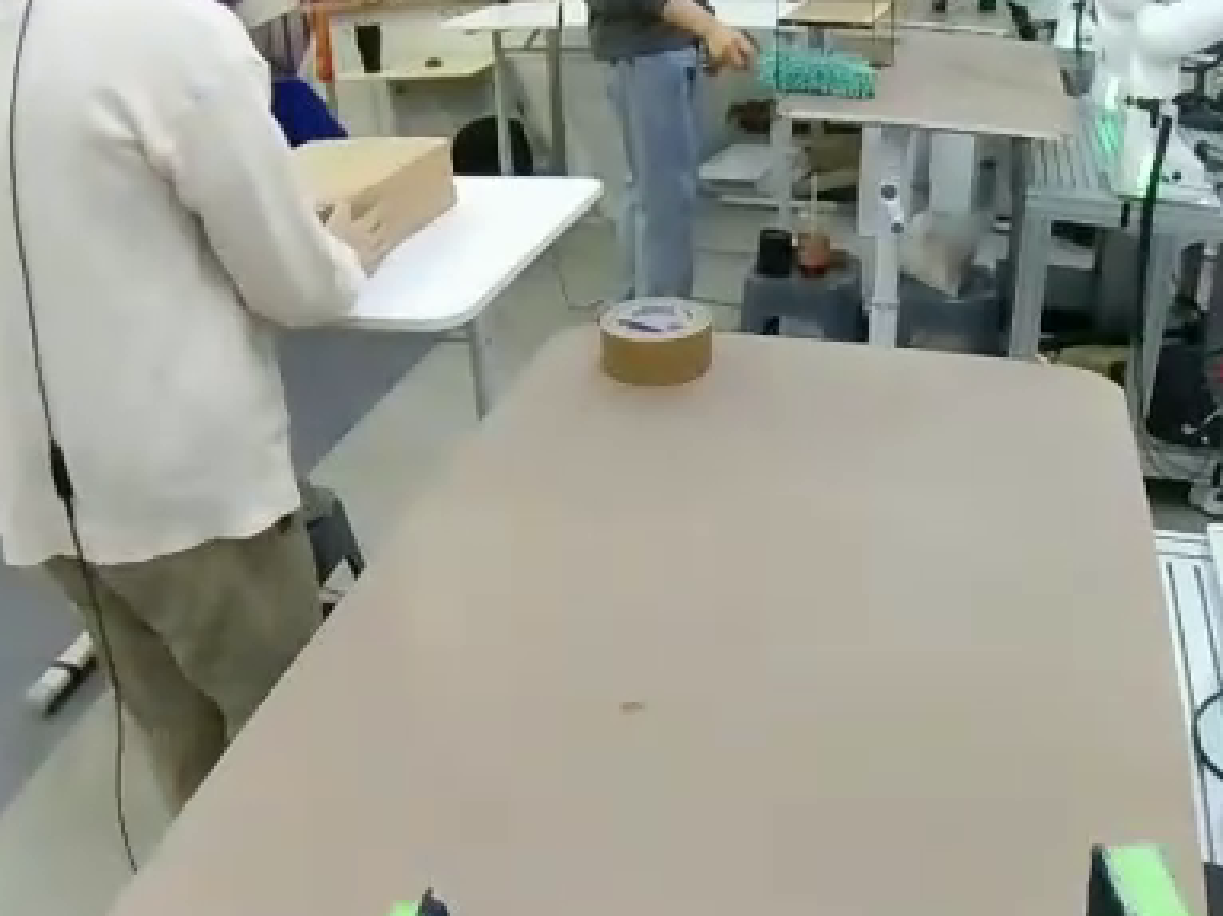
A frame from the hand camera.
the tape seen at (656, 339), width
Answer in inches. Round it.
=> 4 inches
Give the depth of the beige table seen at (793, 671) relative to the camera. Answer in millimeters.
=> 758 millimeters
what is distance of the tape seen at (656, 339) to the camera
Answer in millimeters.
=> 1088 millimeters
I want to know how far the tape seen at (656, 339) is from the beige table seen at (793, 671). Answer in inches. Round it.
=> 17 inches
